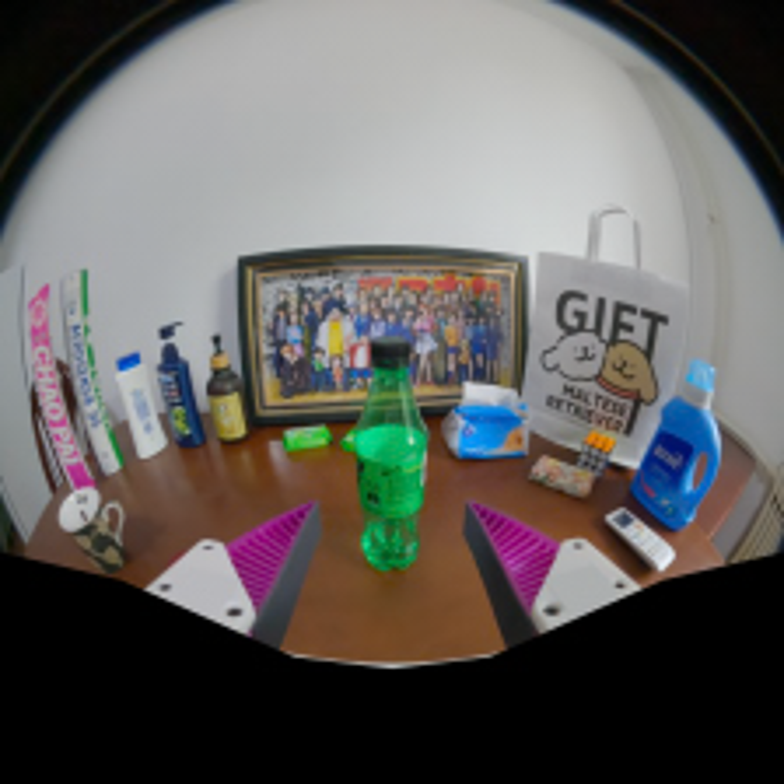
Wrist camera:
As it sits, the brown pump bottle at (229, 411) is 6.6 in tall.
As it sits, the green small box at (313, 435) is 1.0 in tall.
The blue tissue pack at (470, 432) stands 3.0 in high.
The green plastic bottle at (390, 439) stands 9.4 in high.
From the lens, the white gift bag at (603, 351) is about 17.0 in away.
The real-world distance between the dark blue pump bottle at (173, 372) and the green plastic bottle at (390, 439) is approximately 17.9 in.
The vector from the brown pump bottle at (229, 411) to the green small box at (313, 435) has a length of 6.5 in.
